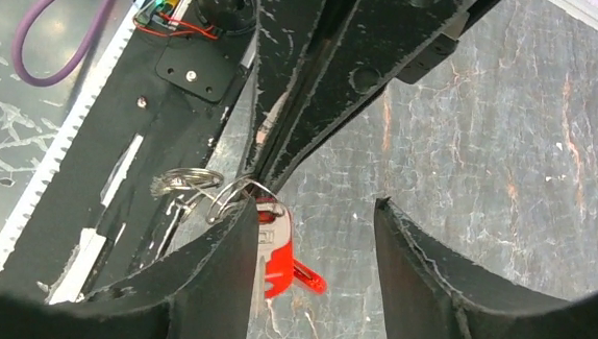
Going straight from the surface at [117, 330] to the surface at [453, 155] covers 502 mm.
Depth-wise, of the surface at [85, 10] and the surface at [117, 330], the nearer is the surface at [117, 330].
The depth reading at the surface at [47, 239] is 403 mm.
